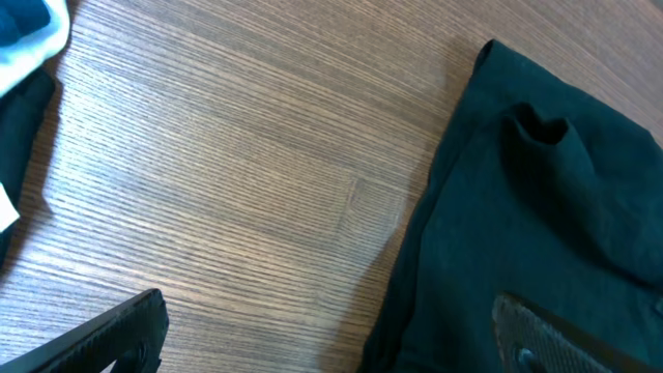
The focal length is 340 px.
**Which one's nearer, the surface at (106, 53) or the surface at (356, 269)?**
surface at (106, 53)

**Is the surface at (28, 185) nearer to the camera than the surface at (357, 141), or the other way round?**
surface at (28, 185)

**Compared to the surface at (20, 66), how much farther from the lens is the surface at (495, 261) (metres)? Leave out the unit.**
0.105

